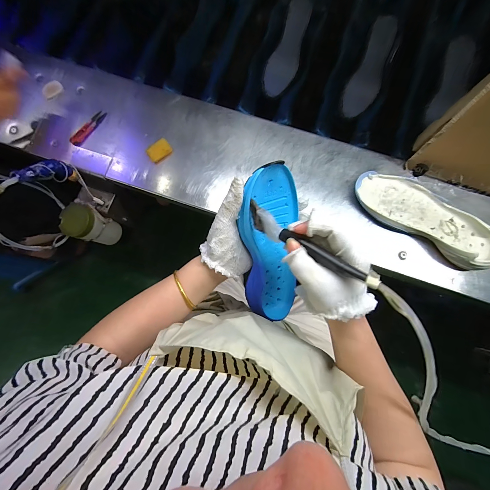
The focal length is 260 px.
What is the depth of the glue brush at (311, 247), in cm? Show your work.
Edge pixels: (251, 213), (378, 289)
Physical size across the view ~ 15.9 cm
Apparent size = sqrt((378 - 251)**2 + (289 - 213)**2) = 148 px
Distance from the camera = focal length * physical size / apparent size = 260 * 15.9 / 148 = 27.9 cm
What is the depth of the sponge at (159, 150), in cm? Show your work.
Edge pixels: (149, 158), (169, 144)
Physical size across the view ~ 5.4 cm
Apparent size = sqrt((169 - 149)**2 + (158 - 144)**2) = 24 px
Distance from the camera = focal length * physical size / apparent size = 260 * 5.4 / 24 = 58.5 cm
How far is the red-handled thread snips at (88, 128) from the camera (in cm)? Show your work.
Edge pixels: (73, 145), (106, 112)
Physical size across the view ~ 10.6 cm
Apparent size = sqrt((106 - 73)**2 + (145 - 112)**2) = 47 px
Distance from the camera = focal length * physical size / apparent size = 260 * 10.6 / 47 = 58.6 cm
